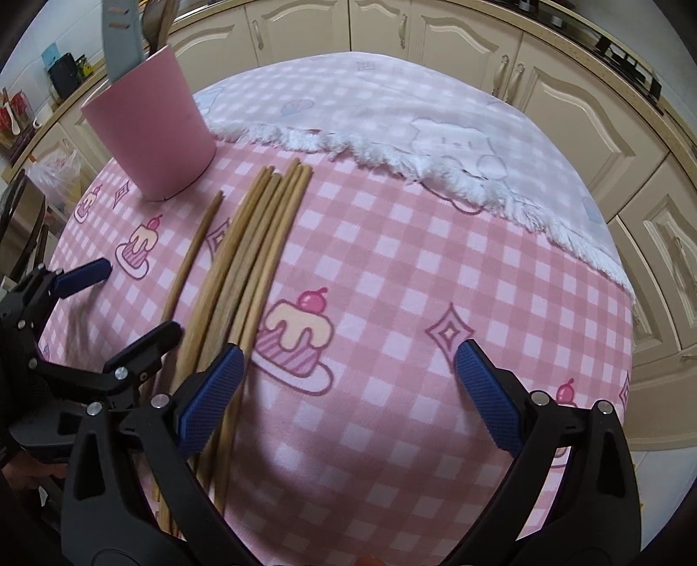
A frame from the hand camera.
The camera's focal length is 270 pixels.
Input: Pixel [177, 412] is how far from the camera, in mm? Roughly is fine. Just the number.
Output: 61
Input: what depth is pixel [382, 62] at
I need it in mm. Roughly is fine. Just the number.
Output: 247
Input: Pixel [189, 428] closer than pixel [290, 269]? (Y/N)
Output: Y
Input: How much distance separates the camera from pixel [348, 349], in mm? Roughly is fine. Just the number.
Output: 125
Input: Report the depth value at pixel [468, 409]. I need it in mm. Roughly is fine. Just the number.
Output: 108
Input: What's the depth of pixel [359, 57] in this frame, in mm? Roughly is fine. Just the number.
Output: 257
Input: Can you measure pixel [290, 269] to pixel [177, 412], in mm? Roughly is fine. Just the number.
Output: 96
